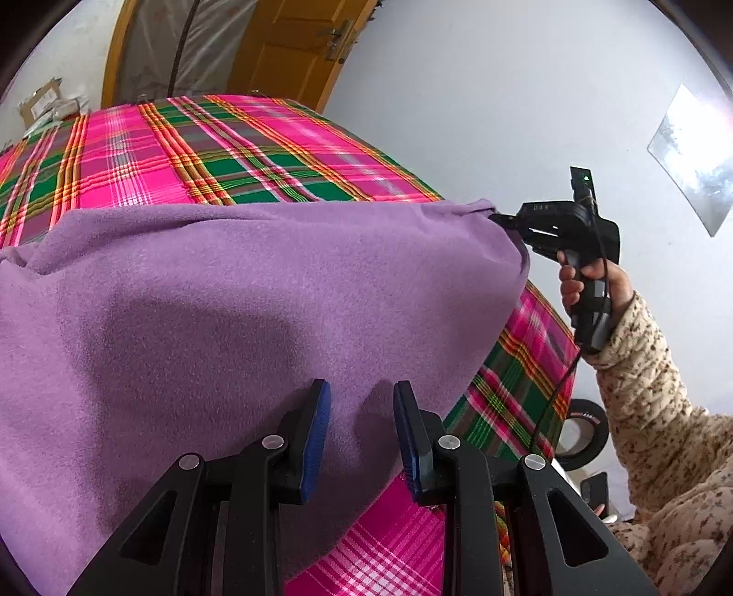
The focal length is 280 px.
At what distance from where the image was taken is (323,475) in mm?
102

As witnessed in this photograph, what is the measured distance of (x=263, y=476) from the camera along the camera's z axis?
0.062 meters

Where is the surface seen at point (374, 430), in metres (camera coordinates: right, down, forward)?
(0.004, 0.052, 0.121)

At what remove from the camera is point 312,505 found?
93 millimetres

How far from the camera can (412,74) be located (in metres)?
0.796

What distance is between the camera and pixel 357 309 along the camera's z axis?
149mm

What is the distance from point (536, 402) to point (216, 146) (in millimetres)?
399

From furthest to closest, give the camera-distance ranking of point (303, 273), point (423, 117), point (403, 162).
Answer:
1. point (403, 162)
2. point (423, 117)
3. point (303, 273)

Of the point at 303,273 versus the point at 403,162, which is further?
the point at 403,162

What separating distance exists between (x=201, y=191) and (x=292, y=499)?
22.5cm

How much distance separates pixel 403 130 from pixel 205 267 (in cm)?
111.9

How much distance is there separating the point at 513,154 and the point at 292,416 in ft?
3.355

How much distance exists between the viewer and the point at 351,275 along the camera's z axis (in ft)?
0.522

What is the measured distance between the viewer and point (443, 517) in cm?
11.0

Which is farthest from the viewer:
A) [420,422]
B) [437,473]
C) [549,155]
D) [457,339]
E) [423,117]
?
[423,117]

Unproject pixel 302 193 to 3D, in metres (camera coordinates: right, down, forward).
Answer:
(-0.056, -0.110, 0.235)

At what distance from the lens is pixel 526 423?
17.1 cm

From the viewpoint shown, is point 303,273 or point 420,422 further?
point 303,273

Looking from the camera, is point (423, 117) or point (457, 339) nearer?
point (457, 339)

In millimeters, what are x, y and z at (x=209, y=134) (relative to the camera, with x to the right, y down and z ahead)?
(-192, -223, 257)

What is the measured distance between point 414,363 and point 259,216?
125mm

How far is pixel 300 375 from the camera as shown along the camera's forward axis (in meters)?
0.118

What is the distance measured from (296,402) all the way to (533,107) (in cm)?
106.2
